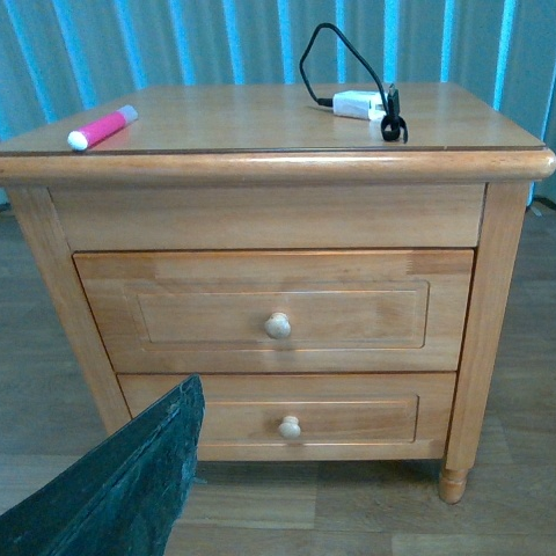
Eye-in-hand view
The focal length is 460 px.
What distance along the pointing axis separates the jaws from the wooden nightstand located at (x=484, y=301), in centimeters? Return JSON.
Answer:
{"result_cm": 30.7}
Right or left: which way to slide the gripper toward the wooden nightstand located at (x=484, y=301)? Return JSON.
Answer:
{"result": "right"}
